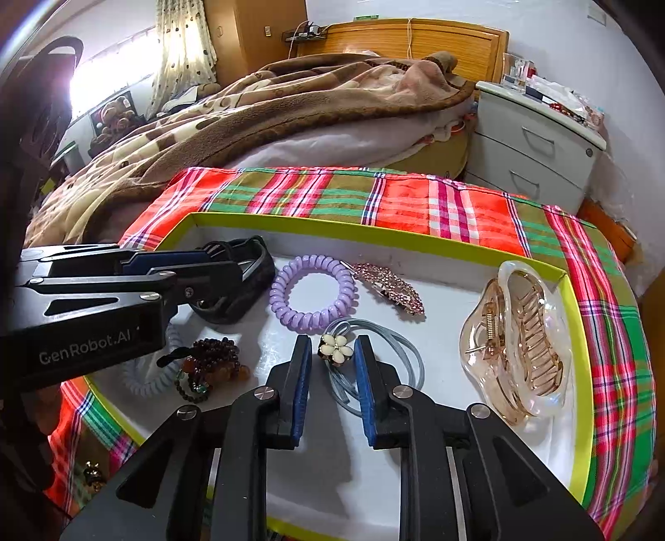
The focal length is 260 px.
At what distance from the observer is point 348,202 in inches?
8.06

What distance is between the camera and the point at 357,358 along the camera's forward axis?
0.341 feet

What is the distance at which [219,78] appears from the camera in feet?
5.178

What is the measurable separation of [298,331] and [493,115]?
2.488 feet

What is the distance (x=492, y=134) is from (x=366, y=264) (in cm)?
70.3

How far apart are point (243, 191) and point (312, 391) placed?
0.201m

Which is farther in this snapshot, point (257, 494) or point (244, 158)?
point (244, 158)

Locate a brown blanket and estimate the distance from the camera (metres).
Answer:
[291,104], 0.410 metres

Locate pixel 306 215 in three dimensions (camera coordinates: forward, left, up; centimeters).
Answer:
(20.1, 1.9, 5.2)

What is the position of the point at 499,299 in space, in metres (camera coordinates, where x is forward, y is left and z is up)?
(0.108, -0.085, -0.010)

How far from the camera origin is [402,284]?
0.148 metres

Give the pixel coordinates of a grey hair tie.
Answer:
[395,346]

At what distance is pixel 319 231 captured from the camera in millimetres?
156

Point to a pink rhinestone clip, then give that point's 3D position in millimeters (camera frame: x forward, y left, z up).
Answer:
[391, 289], at (147, -35, -6)

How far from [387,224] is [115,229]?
428mm

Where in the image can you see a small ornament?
(92, 475)

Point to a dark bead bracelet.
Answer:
(212,362)

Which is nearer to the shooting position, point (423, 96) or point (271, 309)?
point (271, 309)

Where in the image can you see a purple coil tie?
(312, 291)

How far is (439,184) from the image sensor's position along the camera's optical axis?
212 mm

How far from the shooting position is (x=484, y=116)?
51.4 centimetres

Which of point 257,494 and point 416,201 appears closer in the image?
point 257,494

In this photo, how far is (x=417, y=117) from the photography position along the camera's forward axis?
1.522ft
